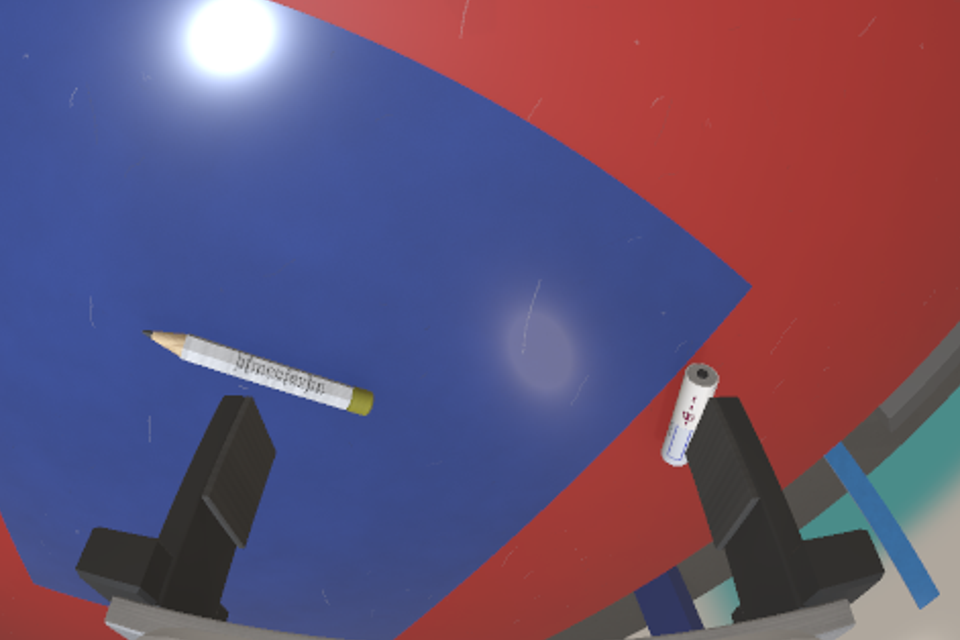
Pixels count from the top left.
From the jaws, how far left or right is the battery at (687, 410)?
Right: 0.108 meters
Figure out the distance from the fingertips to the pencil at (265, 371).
0.106 meters
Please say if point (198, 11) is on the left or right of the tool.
Left
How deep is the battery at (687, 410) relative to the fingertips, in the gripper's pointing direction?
0.092 meters
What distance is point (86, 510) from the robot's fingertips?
0.272 meters
